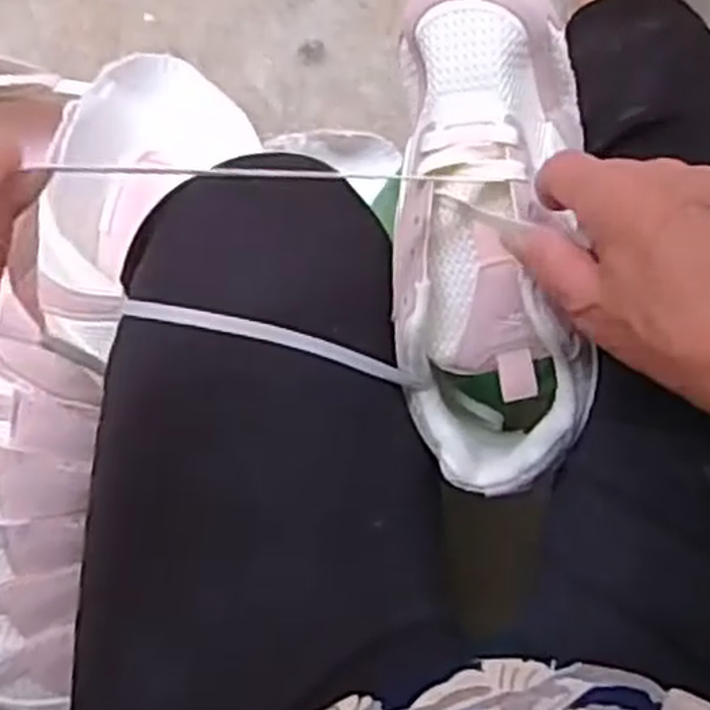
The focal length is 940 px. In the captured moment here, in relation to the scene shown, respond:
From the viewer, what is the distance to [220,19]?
809 millimetres

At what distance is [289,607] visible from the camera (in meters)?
0.379

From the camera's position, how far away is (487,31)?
1.257 ft

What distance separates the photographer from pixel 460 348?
0.409 meters

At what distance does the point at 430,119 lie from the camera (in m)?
0.396

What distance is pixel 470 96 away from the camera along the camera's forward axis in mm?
388

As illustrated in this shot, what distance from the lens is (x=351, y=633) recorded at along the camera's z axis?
1.269 feet

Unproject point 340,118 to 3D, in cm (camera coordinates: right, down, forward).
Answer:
(-1.0, -20.4, 78.8)

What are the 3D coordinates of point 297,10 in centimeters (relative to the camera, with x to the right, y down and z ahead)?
(-4.8, -30.3, 79.8)

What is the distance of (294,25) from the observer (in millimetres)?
798

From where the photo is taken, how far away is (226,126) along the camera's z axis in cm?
64.4

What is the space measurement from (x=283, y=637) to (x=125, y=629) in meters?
0.070

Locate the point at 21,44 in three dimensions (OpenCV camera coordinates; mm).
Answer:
(-284, -271, 818)
